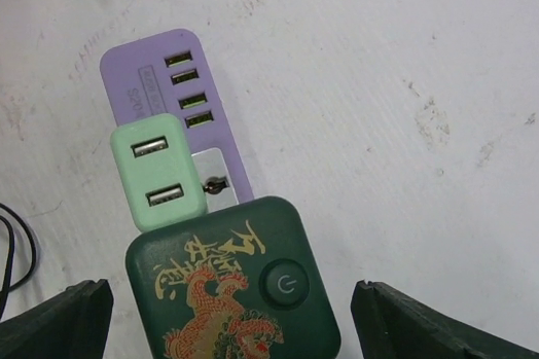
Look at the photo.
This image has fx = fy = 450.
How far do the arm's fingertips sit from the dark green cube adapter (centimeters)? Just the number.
2.0
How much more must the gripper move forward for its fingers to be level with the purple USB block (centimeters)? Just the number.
10.6
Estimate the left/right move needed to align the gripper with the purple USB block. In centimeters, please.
left: 3.5
